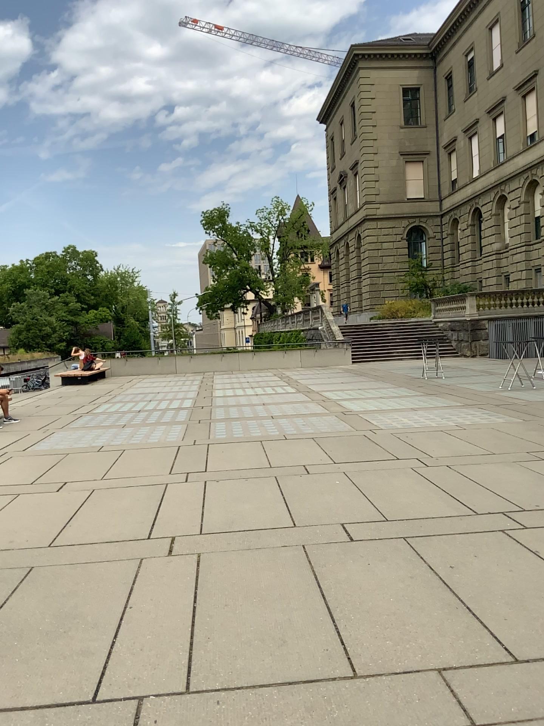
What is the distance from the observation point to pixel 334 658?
9.23 ft

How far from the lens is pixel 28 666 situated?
2869mm

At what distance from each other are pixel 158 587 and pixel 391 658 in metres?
1.51

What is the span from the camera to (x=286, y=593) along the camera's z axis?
3.51m

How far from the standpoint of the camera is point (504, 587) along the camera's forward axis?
348 cm

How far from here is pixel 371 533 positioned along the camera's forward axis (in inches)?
175

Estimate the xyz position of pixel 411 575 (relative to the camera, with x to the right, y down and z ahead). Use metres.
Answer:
(0.84, 1.31, 3.69)

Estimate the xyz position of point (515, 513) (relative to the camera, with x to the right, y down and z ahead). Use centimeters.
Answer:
(192, 121, 478)

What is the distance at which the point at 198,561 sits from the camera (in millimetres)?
4031

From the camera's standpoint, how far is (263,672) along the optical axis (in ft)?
8.94

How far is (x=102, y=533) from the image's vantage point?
4.66 metres

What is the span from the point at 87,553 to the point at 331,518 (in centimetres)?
185

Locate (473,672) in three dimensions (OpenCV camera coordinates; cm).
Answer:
(88, 137, 266)

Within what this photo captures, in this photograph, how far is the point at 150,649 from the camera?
295cm
